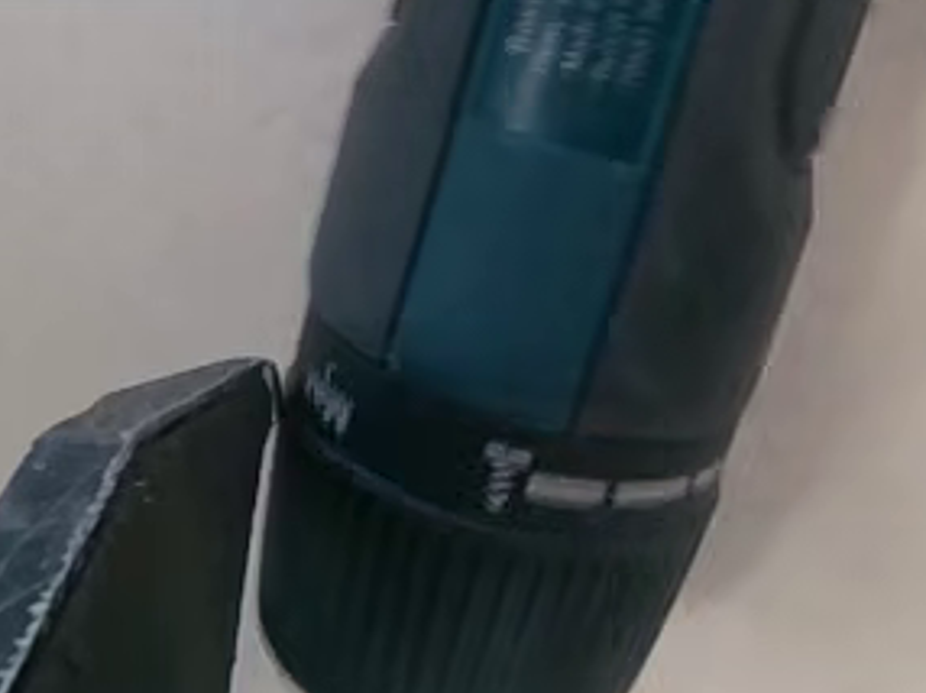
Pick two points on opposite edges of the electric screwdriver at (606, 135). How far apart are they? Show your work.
Actual span ~ 3.3 cm
Endpoints: (371, 61), (807, 198)
Span in pixels = sqrt((807 - 371)**2 + (198 - 61)**2) = 457 px
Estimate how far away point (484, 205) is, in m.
0.088
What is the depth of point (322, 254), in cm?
9.8
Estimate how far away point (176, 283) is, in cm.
12.5
